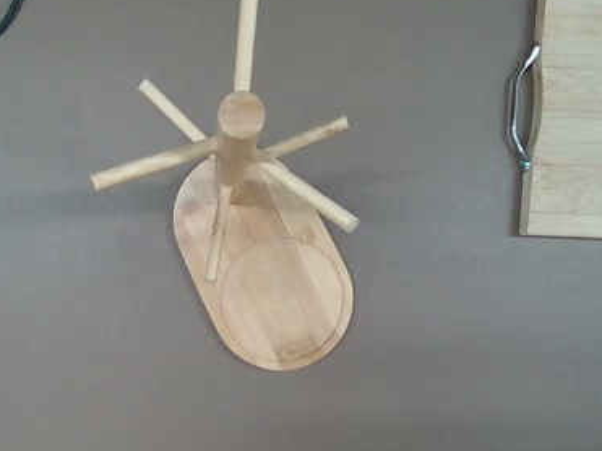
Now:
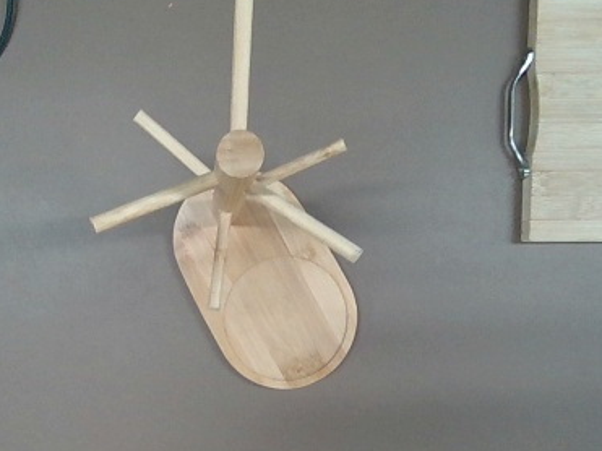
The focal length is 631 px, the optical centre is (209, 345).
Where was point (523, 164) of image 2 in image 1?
[524, 157]
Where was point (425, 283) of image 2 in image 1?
[422, 271]
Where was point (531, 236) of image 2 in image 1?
[529, 229]
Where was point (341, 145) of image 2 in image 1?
[343, 122]
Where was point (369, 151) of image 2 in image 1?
[371, 137]
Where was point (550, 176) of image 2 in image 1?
[551, 169]
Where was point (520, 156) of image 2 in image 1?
[521, 149]
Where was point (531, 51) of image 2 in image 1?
[537, 44]
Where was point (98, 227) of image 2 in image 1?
[97, 185]
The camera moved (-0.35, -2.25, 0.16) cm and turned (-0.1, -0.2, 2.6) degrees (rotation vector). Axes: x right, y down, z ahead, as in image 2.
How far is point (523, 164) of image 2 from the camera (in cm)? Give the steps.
Same point in image 1: (524, 157)
Lens distortion: small
Corrected for the turn = (524, 157) rotated by (0.1, 0.2, -2.6) degrees = (518, 141)
Parallax in y = 141 - 164 = -23 px
Pixels from centre = 141 - 345 = -204 px
Depth = (focal length * move down - pixels from centre * move ahead) / parallax = (631 * (-2.25) - (-204) * 0.16) / (-23) = (-1419.75 - (-32.64)) / (-23) = -1387.11 / (-23) = 60.3 cm
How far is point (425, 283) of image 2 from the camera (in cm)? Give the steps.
Same point in image 1: (422, 271)
Lens distortion: small
Corrected for the turn = (422, 271) rotated by (0.1, 0.2, -2.6) degrees = (421, 260)
Parallax in y = 260 - 283 = -23 px
Pixels from centre = 260 - 345 = -85 px
Depth = (focal length * move down - pixels from centre * move ahead) / parallax = (631 * (-2.25) - (-85) * 0.16) / (-23) = (-1419.75 - (-13.6)) / (-23) = -1406.15 / (-23) = 61.1 cm
